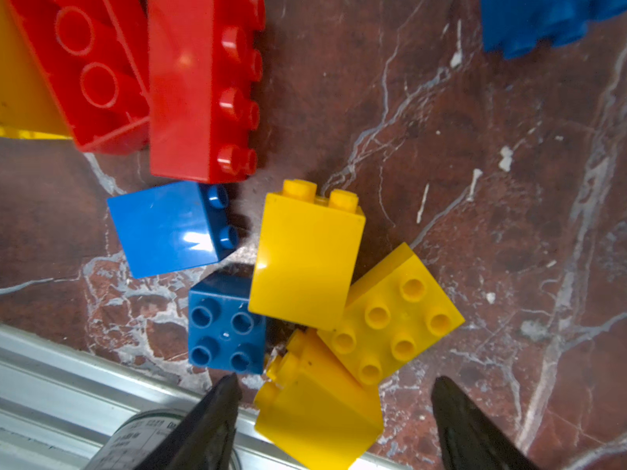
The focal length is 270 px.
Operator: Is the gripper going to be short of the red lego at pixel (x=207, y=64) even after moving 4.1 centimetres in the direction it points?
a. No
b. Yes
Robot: a
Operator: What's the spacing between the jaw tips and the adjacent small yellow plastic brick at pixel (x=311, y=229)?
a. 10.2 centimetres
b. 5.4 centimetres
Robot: b
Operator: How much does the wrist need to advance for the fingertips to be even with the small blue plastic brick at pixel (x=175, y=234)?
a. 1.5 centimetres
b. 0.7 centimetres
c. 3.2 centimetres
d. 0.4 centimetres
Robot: c
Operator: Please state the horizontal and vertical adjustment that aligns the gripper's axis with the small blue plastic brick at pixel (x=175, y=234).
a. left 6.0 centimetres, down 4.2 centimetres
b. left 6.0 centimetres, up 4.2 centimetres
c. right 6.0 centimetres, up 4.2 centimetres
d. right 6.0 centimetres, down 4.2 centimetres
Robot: b
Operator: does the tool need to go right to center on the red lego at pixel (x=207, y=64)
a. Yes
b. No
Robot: b
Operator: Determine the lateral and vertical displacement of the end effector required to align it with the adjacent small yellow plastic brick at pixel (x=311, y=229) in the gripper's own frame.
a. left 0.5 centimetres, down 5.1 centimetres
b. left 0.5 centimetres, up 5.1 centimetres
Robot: b
